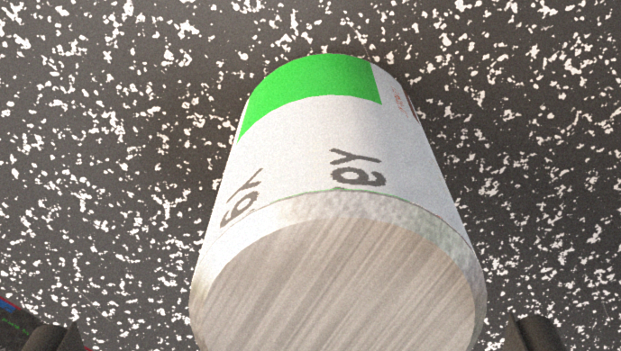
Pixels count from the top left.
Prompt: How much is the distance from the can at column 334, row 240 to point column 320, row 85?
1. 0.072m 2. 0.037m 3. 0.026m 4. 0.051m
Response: 1

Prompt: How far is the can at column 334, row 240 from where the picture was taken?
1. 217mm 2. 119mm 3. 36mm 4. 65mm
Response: 2

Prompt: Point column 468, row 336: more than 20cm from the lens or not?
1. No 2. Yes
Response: 1

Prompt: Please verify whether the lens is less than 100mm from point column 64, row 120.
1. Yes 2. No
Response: 2

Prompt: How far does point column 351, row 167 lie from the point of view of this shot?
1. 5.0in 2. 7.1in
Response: 1

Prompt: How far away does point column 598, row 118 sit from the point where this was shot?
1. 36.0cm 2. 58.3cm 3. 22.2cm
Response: 3

